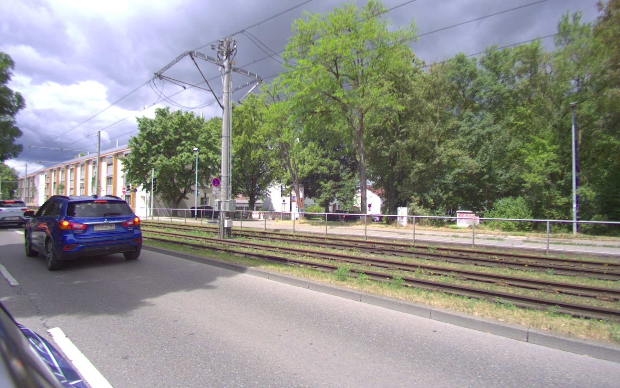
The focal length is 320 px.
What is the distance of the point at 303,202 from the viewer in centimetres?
3462

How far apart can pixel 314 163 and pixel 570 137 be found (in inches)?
860

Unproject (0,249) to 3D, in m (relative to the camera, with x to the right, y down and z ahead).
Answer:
(-10.04, 1.82, 10.61)

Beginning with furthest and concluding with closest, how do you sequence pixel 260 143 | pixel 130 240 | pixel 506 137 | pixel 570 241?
1. pixel 260 143
2. pixel 506 137
3. pixel 570 241
4. pixel 130 240

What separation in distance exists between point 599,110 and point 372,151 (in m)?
18.2

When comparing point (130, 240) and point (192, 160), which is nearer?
point (130, 240)

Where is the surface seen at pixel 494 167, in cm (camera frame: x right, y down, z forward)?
(1482, -195, 2521)

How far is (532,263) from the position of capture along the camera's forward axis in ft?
28.4

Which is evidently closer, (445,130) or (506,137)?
(506,137)

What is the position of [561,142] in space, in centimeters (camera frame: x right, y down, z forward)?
(1419, -272, 1784)

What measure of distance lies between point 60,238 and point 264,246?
6638mm

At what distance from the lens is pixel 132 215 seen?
7057 mm

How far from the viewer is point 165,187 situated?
3692cm

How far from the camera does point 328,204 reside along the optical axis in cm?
3485

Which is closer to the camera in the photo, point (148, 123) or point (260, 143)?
point (148, 123)

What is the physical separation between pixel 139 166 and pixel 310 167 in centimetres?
1792

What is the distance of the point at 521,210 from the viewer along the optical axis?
18.4 meters

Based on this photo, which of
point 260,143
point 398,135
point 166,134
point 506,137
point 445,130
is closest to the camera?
point 506,137

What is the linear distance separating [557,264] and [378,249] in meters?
4.98

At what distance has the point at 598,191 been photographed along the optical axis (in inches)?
625

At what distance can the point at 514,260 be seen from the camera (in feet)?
29.5

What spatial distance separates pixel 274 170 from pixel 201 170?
1179cm

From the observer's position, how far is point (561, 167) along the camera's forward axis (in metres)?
16.0
